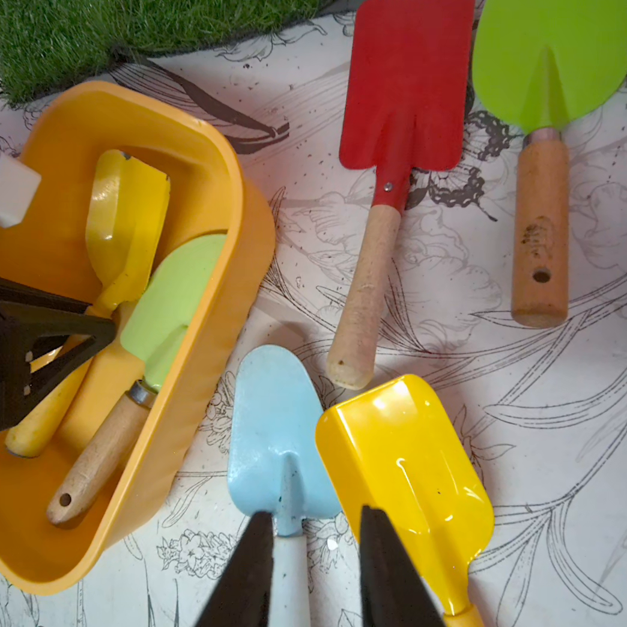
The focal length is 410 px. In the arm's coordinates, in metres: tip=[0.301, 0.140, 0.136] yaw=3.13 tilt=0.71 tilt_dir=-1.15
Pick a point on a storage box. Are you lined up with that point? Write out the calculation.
Storage box: at (212, 349)
Going straight down, the gripper lands at: (397, 455)
Error right in the picture: about -0.091 m
Error up in the picture: about 0.049 m
Picture right, in the arm's axes = (cos(yaw), sin(yaw)) = (cos(3.13), sin(3.13)) = (-1.000, 0.012)
Picture up, in the arm's axes = (-sin(yaw), cos(yaw)) = (-0.012, -1.000)
Move = error right * picture right + error up * picture up = -0.091 * (-1.000, 0.012) + 0.049 * (-0.012, -1.000) = (0.090, -0.050) m
New position = tip + move = (0.301, 0.140) + (0.090, -0.050) = (0.391, 0.090) m
Distance to move = sqrt(0.090^2 + (-0.050)^2) = 0.103 m
Lined up (within 0.02 m)? 0.103 >= 0.02, so no
